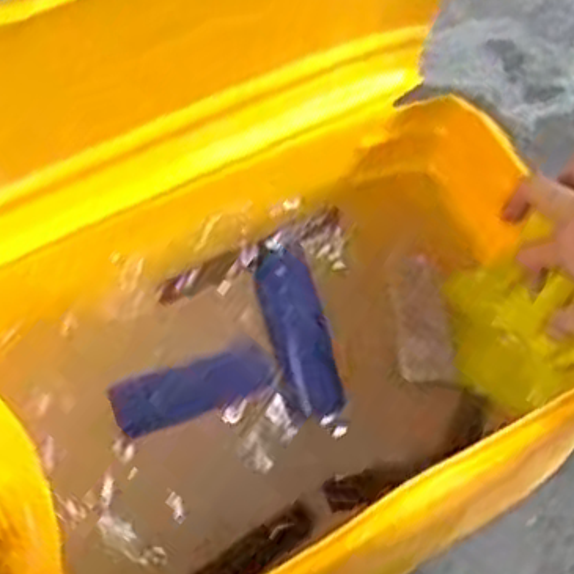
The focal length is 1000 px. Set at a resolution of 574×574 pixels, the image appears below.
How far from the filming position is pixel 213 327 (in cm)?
64.6

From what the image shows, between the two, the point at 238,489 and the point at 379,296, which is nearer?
the point at 238,489

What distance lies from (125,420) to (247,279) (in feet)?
0.410

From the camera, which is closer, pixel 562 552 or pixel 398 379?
pixel 398 379

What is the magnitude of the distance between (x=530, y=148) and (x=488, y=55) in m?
0.103

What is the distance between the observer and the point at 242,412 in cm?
62.9

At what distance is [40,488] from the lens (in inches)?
19.36

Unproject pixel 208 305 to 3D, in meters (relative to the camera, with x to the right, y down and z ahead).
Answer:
(-0.051, 0.013, 0.647)

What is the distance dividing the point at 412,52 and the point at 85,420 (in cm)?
31.0

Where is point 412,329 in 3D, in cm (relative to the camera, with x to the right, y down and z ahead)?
(8.8, 3.0, 69.4)

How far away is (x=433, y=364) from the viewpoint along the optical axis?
2.221 ft

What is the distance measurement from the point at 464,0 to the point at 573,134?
0.658 feet

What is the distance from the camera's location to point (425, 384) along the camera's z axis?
0.666 m

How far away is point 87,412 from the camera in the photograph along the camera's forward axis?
23.67 inches

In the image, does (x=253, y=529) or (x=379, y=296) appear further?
(x=379, y=296)

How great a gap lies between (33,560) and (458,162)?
390 mm

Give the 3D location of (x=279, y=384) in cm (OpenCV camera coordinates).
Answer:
(-0.5, 6.3, 64.3)

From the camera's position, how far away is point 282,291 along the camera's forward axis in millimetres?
668

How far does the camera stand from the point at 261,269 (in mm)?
666

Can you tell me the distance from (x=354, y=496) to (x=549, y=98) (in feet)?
1.680

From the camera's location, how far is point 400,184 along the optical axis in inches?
28.30
